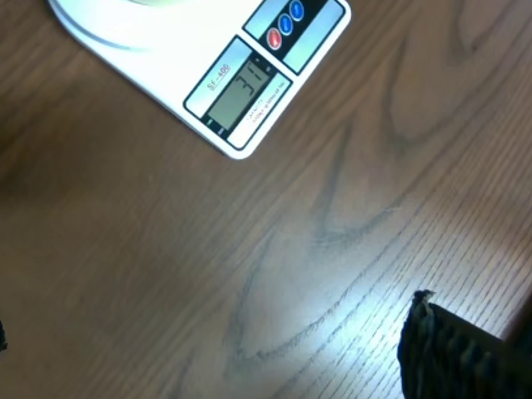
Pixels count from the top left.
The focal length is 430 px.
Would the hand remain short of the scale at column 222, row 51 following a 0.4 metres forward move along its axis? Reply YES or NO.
NO.
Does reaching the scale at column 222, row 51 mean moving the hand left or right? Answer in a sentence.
It's right for the scale at column 222, row 51.
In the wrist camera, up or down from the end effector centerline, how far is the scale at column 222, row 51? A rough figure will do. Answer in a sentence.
Shift 0.02 metres up to line up.
